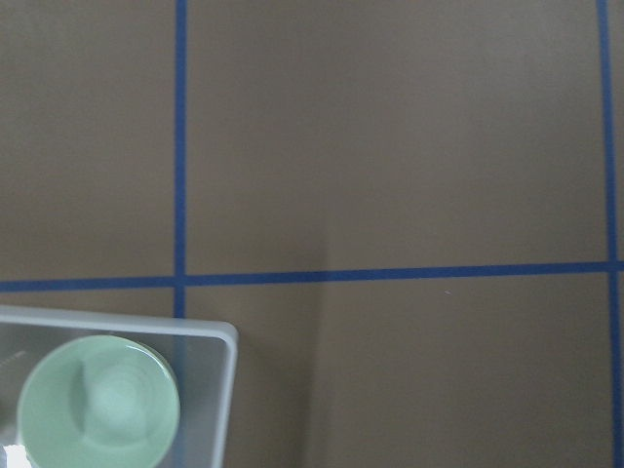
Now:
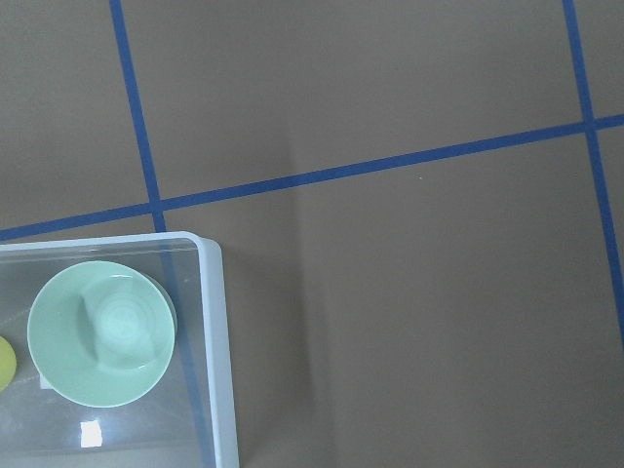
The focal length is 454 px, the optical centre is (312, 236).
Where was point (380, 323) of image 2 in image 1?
[388, 434]
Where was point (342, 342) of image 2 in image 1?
[346, 449]
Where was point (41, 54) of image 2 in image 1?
[89, 108]
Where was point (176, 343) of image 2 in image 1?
[174, 427]
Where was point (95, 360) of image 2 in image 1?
[80, 432]
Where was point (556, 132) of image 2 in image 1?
[581, 268]
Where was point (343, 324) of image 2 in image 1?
[350, 430]
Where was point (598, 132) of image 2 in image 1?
[618, 273]
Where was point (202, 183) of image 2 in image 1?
[230, 264]
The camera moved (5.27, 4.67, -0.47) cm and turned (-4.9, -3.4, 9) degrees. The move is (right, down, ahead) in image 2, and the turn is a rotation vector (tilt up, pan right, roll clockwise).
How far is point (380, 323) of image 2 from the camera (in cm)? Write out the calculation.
Match in image 1: (388, 434)
Lens distortion: small
Without the rotation = (388, 434) rotated by (4.9, 3.4, -9) degrees = (440, 376)
Parallax in x = 440 - 380 = 60 px
Pixels from centre = 440 - 312 = 128 px
Depth = (focal length · move right - pixels from centre · move ahead) / parallax = (454 · 5.27 - 128 · (-0.47)) / 60 = (2392.58 - (-60.16)) / 60 = 2452.74 / 60 = 40.9 cm
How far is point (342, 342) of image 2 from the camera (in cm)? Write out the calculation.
Match in image 1: (346, 449)
Lens distortion: small
Without the rotation = (346, 449) rotated by (4.9, 3.4, -9) degrees = (401, 395)
Parallax in x = 401 - 342 = 59 px
Pixels from centre = 401 - 312 = 89 px
Depth = (focal length · move right - pixels from centre · move ahead) / parallax = (454 · 5.27 - 89 · (-0.47)) / 59 = (2392.58 - (-41.83)) / 59 = 2434.41 / 59 = 41.3 cm
